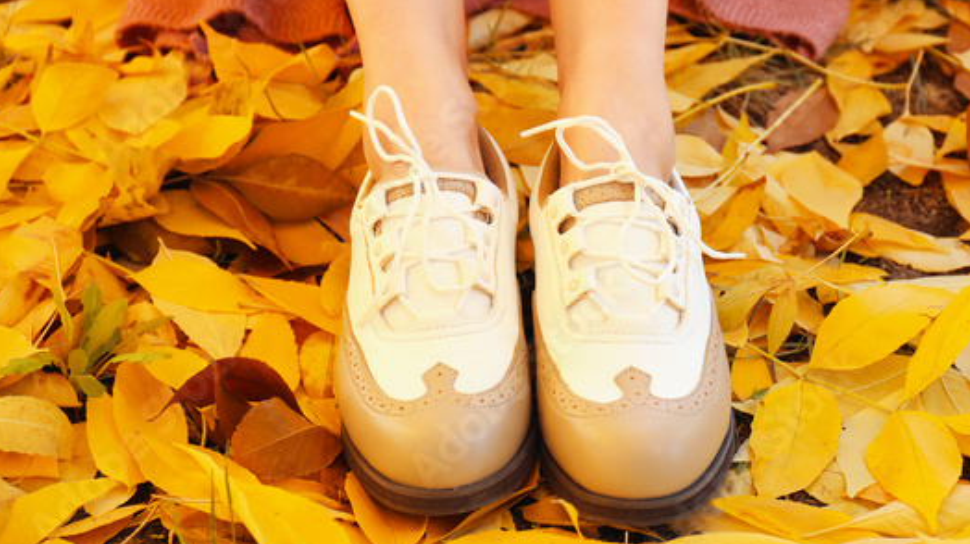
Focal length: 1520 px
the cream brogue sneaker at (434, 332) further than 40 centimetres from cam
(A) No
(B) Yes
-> (B)
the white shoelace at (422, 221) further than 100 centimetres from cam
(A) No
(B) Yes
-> (A)
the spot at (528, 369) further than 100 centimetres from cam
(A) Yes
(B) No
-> (B)
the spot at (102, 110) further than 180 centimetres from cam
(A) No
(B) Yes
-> (A)
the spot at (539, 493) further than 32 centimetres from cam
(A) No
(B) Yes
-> (B)
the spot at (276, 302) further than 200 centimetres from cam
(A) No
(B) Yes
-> (A)
